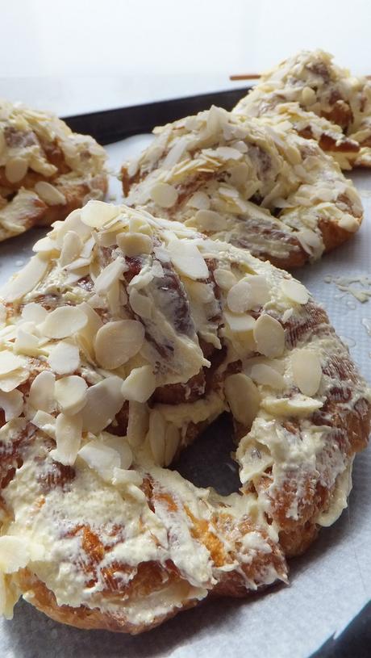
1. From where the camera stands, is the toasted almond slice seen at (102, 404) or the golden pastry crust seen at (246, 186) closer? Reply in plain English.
I'd say the toasted almond slice.
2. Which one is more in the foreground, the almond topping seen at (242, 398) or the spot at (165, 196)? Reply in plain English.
I'd say the almond topping seen at (242, 398).
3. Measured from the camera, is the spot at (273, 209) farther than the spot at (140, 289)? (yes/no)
yes
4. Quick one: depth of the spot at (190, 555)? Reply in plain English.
I'd estimate 267 mm.
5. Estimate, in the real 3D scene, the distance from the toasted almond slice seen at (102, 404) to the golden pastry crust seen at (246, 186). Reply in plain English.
It's about 176 mm.
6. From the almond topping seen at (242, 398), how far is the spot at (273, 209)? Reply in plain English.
About 159 mm, straight-line.
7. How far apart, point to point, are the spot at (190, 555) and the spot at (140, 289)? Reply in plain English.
roughly 80 mm
